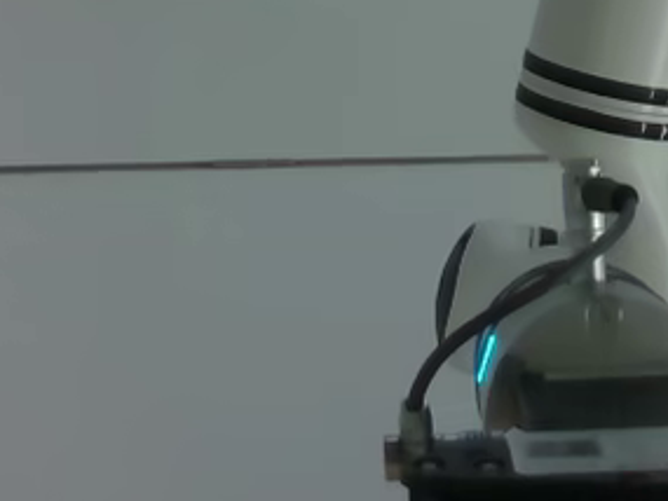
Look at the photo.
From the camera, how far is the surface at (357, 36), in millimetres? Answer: 796 mm
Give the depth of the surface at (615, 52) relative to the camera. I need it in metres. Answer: 0.422 m
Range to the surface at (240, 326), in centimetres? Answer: 83.3 cm
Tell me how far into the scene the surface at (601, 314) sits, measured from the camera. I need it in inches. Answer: 15.6 in
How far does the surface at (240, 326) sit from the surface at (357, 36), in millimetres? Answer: 182 mm
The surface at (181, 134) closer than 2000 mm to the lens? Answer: yes
